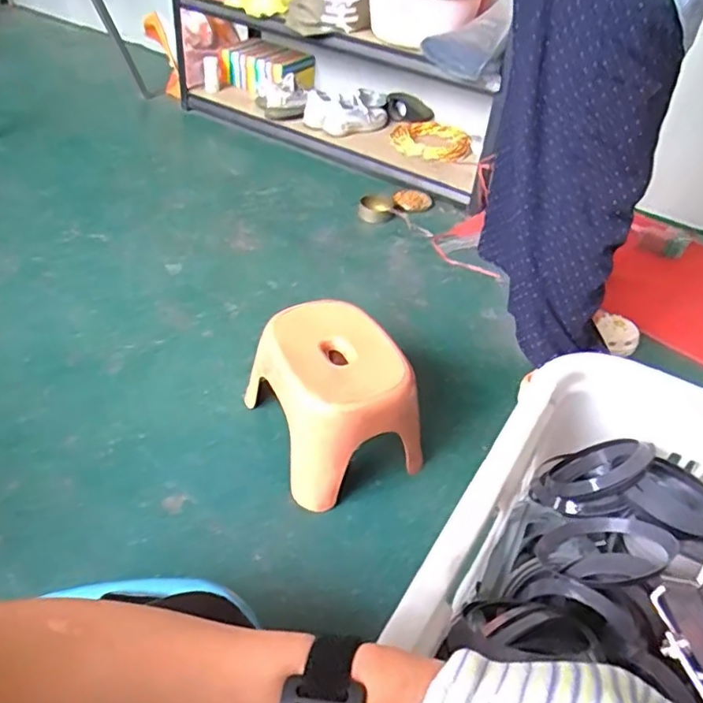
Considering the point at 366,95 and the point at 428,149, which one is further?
the point at 366,95

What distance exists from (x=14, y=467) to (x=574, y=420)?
0.828m

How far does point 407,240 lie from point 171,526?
0.958 m

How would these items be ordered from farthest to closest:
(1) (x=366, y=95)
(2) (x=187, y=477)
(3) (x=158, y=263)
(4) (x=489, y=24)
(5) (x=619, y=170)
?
(1) (x=366, y=95) → (4) (x=489, y=24) → (3) (x=158, y=263) → (2) (x=187, y=477) → (5) (x=619, y=170)

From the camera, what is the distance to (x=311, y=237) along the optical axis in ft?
5.172

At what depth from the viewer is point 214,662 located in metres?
0.264

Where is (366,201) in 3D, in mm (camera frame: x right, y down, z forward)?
(43, -424, 1677)

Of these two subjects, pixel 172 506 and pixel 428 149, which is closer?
pixel 172 506

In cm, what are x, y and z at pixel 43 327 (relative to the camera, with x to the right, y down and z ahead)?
(-61.4, -4.8, 118.6)

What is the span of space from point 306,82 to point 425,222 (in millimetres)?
861

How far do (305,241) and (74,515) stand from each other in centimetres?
90.5

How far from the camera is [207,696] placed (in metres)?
0.255

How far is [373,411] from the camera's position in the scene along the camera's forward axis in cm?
85.9

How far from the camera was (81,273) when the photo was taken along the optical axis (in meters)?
1.317

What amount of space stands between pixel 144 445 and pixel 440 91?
167.1 cm

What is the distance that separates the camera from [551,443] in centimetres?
68.7

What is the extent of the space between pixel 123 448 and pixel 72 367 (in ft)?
0.777

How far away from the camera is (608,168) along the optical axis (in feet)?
2.811

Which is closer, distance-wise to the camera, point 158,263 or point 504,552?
point 504,552

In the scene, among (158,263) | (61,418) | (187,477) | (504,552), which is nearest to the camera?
(504,552)

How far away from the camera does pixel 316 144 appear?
6.524ft

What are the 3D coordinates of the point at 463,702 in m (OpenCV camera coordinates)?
(0.044, 0.139, 0.235)

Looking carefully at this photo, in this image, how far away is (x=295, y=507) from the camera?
0.922 m
